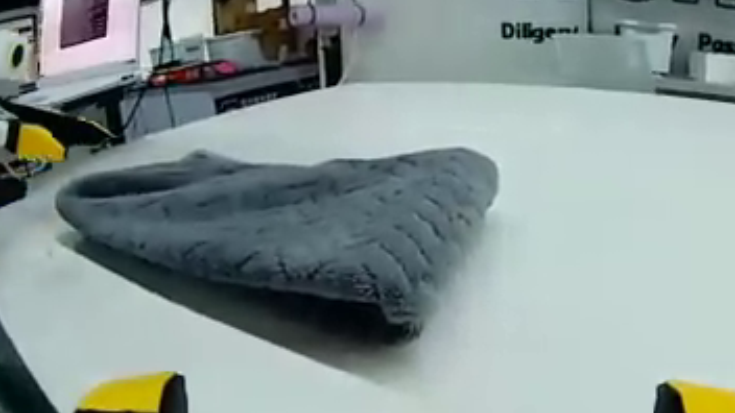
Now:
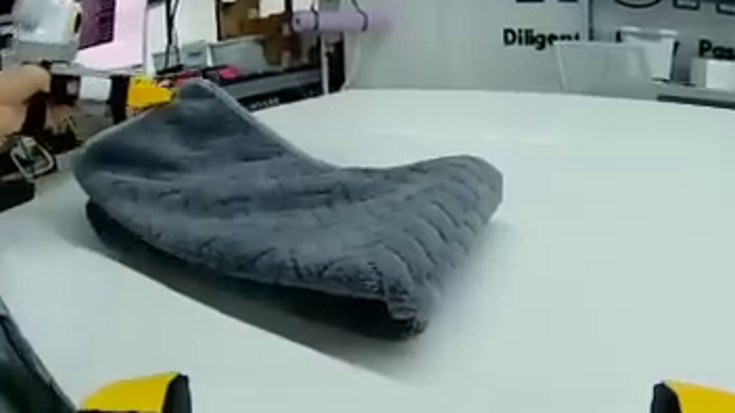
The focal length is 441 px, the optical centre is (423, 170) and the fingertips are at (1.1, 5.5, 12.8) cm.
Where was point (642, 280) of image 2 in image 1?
[644, 277]
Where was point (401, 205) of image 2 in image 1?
[392, 199]
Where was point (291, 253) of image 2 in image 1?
[278, 256]
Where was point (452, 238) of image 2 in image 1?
[447, 235]
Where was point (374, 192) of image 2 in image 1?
[361, 183]
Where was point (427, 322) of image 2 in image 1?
[423, 325]
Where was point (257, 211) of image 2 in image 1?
[240, 211]
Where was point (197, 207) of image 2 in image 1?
[178, 213]
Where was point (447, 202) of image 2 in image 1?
[441, 196]
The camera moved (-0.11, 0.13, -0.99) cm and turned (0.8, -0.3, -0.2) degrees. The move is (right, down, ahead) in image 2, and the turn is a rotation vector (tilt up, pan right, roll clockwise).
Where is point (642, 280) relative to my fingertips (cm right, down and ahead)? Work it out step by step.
Same point in image 1: (644, 277)
Lens distortion: too large to triangulate
Depth by eye ~ 22.9 cm
Right of the camera ~ 12.7 cm
Down from the camera ~ 6.4 cm
From the fingertips = (right, down, depth) - fingertips = (12.7, 6.4, 22.9) - (1.1, 5.5, 12.8) = (11.6, 0.9, 10.1) cm
Between the fingers? no
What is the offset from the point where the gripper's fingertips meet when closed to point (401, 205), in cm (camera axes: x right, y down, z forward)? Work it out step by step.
Same point in image 1: (392, 199)
Lens distortion: small
With the camera's turn undone = (392, 199) rotated by (-0.8, 0.3, 0.2) degrees = (394, 205)
Parallax in x = 394 - 401 = -7 px, too small to triangulate
Depth by eye ~ 26.3 cm
Right of the camera = (x - centre x) * depth / focal length = (401 - 423) * 26.3 / 441 = -1.3 cm
Down from the camera = (y - centre y) * depth / focal length = (205 - 170) * 26.3 / 441 = 2.1 cm
From the fingertips = (right, down, depth) - fingertips = (-1.3, 2.1, 26.3) - (1.1, 5.5, 12.8) = (-2.4, -3.4, 13.5) cm
Between the fingers? no
